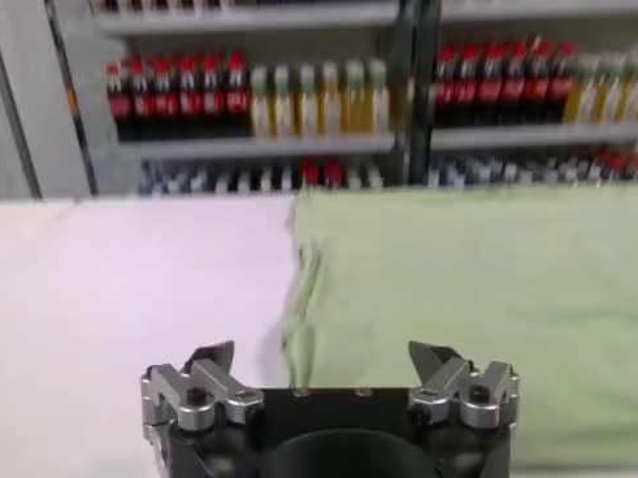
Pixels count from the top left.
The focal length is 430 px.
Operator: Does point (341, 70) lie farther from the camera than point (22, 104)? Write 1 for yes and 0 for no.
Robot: 0
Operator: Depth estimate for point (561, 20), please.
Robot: approximately 1.27 meters
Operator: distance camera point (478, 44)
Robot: approximately 1.28 meters
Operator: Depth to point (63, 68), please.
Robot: approximately 1.17 meters
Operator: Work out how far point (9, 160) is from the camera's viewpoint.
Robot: approximately 1.98 meters
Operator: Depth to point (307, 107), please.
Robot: approximately 1.27 meters
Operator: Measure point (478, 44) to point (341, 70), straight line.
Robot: approximately 0.41 meters
